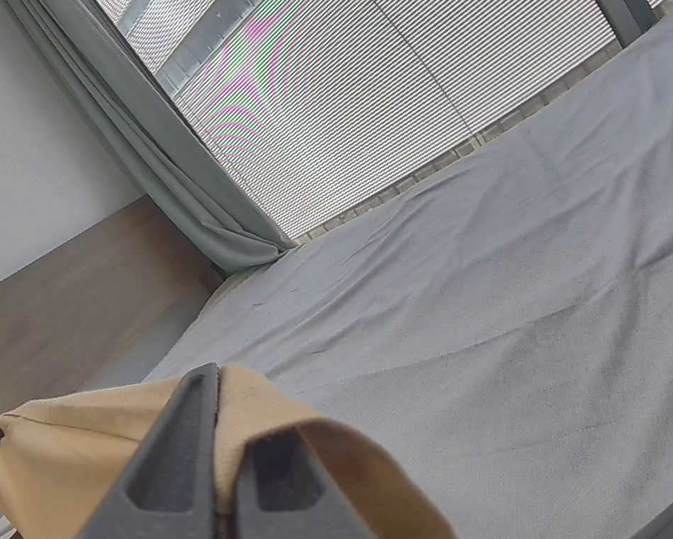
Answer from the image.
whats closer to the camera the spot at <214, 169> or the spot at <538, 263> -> Of the spot at <214, 169> and the spot at <538, 263>, the camera is closer to the spot at <538, 263>.
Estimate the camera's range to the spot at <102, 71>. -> The range from the camera to the spot at <102, 71> is 101.3 cm.
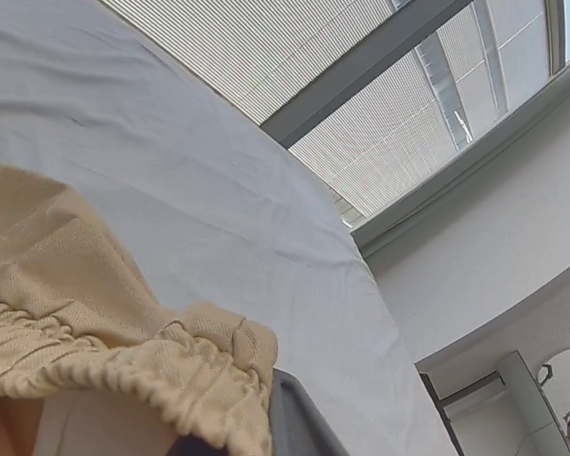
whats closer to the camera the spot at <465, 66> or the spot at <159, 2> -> Of the spot at <465, 66> and the spot at <159, 2>, the camera is closer to the spot at <159, 2>.
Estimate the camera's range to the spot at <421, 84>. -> The range from the camera to the spot at <421, 84> is 151.5 cm.
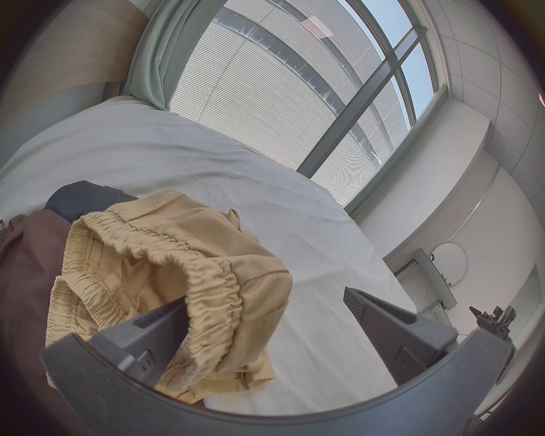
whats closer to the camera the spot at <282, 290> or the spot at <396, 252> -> Of the spot at <282, 290> and the spot at <396, 252>, the camera is closer to the spot at <282, 290>.
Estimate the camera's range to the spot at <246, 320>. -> The range from the camera to the spot at <246, 320> is 7.0 cm.
